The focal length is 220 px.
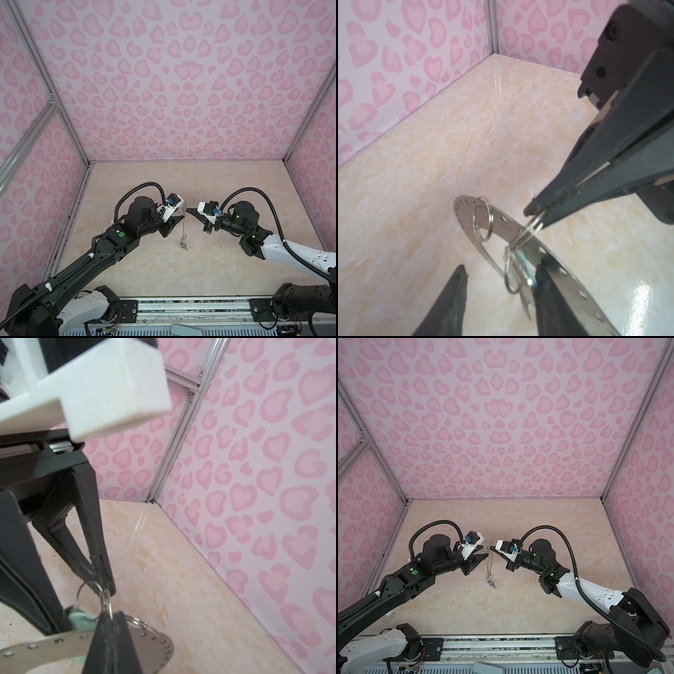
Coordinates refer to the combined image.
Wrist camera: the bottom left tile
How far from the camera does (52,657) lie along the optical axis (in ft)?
0.325

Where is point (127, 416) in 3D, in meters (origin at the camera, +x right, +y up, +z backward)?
(-0.012, 0.023, -0.059)

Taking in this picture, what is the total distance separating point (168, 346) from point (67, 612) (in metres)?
0.718

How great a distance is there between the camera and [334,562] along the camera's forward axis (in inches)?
20.19

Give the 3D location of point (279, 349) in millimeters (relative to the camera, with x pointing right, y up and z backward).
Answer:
(255, 353, -605)

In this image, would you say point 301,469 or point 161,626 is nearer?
point 161,626

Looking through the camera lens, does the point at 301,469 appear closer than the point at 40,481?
No

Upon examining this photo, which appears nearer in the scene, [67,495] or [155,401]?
[155,401]

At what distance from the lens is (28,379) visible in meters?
0.061

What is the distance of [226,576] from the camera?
2.174 feet

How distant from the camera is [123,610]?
0.398 metres

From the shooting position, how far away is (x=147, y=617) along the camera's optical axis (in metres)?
0.415

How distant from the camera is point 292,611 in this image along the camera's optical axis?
55.4cm

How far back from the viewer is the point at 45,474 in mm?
103

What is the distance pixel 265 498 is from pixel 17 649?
60.3cm

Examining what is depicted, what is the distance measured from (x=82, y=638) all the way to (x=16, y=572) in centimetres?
4.5

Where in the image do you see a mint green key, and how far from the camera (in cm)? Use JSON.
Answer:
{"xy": [81, 618], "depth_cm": 10.4}

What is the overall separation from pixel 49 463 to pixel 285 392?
62.4cm
